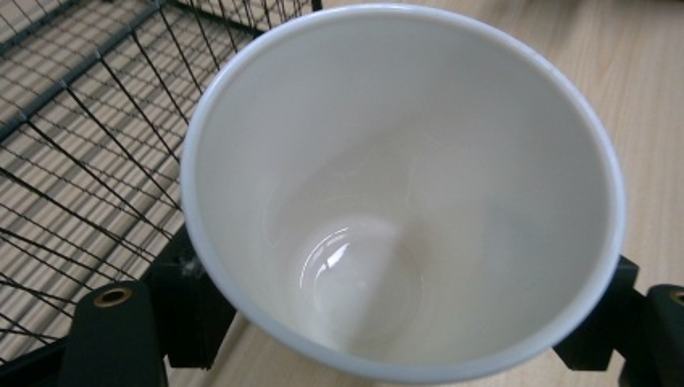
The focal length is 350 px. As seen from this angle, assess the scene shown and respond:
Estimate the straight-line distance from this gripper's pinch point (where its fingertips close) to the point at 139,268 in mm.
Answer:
132

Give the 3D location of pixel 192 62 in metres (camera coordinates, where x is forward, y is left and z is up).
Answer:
(0.248, 0.107, 0.094)

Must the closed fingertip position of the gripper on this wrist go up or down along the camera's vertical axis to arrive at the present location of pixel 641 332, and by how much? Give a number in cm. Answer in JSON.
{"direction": "down", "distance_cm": 1.8}

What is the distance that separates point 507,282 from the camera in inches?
2.57

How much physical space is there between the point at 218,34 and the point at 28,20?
148 millimetres

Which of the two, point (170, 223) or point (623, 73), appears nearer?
point (170, 223)

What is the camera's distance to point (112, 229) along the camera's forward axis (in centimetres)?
18.7

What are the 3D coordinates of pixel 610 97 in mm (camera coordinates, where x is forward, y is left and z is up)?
(238, -184, 66)

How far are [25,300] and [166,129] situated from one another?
0.113m

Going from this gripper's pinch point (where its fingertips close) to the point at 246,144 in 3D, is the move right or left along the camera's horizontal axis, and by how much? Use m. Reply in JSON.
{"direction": "left", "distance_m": 0.027}

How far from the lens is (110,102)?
0.230 metres

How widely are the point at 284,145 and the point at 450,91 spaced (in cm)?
3.7

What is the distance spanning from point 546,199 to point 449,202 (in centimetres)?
3.1

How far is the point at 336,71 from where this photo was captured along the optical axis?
71 mm

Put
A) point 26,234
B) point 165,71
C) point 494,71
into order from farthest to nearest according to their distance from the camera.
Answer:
point 165,71
point 26,234
point 494,71

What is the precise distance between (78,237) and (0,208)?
0.164 feet

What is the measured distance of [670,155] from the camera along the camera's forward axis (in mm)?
215

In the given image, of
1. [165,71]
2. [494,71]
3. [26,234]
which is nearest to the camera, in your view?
[494,71]

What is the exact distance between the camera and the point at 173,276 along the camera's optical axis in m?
0.067

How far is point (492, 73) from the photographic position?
0.064 m

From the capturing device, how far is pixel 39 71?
9.61 inches

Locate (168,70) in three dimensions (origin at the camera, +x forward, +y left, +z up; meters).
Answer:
(0.245, 0.122, 0.087)

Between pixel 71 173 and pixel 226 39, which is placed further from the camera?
pixel 226 39

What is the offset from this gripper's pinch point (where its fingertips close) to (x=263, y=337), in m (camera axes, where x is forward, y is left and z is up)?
(0.050, 0.046, -0.060)

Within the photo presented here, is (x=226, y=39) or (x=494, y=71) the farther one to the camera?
(x=226, y=39)

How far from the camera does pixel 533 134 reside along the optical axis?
0.203 ft

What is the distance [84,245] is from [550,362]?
238 millimetres
